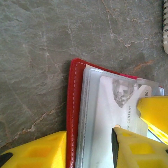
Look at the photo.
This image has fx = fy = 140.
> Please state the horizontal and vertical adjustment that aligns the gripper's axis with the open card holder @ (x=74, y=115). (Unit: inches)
left: 0.5 inches / up: 0.4 inches
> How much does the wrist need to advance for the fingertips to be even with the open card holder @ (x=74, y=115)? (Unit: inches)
0.3 inches
